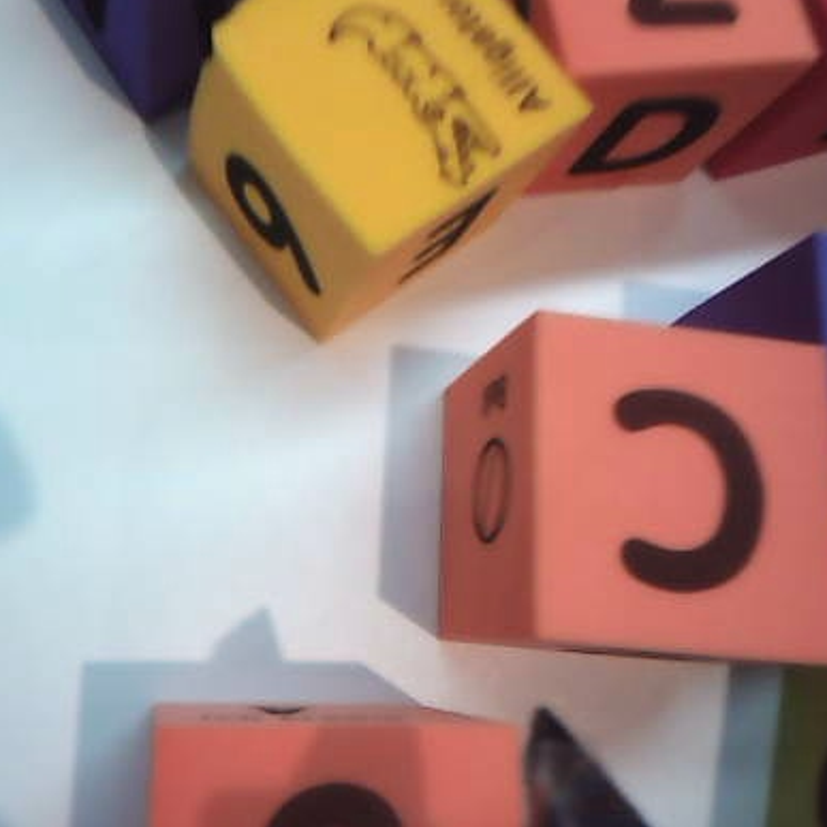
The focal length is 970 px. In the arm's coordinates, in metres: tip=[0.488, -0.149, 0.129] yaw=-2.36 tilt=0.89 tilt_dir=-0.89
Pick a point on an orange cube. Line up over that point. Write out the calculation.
Orange cube: at (334, 793)
Spot straight below the gripper: (211, 741)
Error right in the picture: about 0.017 m
Error up in the picture: about -0.006 m
Picture right, in the arm's axes = (cos(yaw), sin(yaw)) = (cos(-2.36), sin(-2.36)) = (-0.710, -0.704)
Picture up, in the arm's axes = (-sin(yaw), cos(yaw)) = (0.704, -0.710)
Move = error right * picture right + error up * picture up = 0.017 * (-0.710, -0.704) + (-0.006) * (0.704, -0.710) = (-0.016, -0.008) m
New position = tip + move = (0.488, -0.149) + (-0.016, -0.008) = (0.472, -0.157) m
Distance to move = sqrt((-0.016)^2 + (-0.008)^2) = 0.018 m
Already lined up (within 0.02 m)? 0.018 < 0.02, so yes
